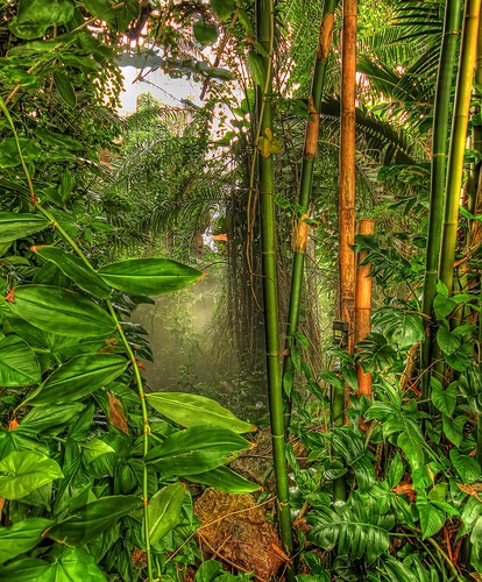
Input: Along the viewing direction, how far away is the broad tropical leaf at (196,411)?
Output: ~116 cm
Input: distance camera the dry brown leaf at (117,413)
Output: ~139 cm
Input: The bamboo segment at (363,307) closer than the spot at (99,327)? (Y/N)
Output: N
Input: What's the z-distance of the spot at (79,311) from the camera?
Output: ~110 cm
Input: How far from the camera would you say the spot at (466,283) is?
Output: ~207 cm
